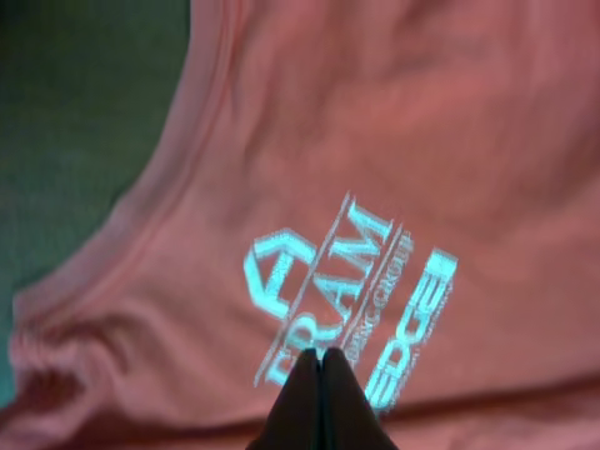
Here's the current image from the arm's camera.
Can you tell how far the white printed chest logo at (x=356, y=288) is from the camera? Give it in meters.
0.211 m.

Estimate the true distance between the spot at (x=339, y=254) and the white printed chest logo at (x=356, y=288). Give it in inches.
0.8 in.

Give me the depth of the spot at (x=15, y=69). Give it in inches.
8.3 in.

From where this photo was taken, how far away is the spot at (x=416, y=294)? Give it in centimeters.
21.1 cm.

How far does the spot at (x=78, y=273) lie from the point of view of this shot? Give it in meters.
0.210 m.

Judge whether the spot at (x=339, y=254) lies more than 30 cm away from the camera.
No.

